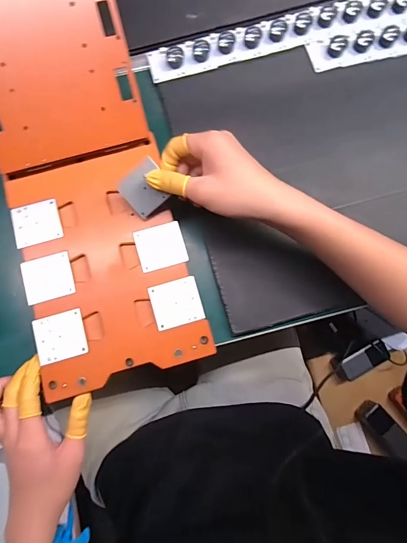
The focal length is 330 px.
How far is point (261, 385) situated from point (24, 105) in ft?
1.58

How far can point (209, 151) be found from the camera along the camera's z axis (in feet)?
0.94

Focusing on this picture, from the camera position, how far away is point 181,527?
43.2 centimetres

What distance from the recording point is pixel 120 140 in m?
0.34

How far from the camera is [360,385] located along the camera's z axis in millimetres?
919

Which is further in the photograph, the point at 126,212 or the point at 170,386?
the point at 170,386

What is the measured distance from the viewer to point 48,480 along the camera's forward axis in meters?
0.31

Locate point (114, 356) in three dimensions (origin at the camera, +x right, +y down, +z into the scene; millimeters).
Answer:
(-89, 81, 328)

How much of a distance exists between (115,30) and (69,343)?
311 mm

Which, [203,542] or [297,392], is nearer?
[203,542]

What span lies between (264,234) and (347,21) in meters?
0.30

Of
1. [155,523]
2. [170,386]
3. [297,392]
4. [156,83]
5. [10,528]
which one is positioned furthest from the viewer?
[170,386]

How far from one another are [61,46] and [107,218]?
174 mm

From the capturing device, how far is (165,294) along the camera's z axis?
33.8cm

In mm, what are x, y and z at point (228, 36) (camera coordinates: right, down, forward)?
(29, -290, 388)

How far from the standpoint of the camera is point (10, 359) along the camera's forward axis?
0.40 metres

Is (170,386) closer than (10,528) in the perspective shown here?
No

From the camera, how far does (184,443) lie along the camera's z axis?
0.47 metres

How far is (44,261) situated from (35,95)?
168 mm

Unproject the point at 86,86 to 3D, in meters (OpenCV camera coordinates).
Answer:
(-0.120, -0.188, 0.311)

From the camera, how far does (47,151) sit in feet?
1.06

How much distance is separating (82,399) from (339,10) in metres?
0.55

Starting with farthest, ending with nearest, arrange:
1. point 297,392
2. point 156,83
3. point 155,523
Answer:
1. point 297,392
2. point 155,523
3. point 156,83
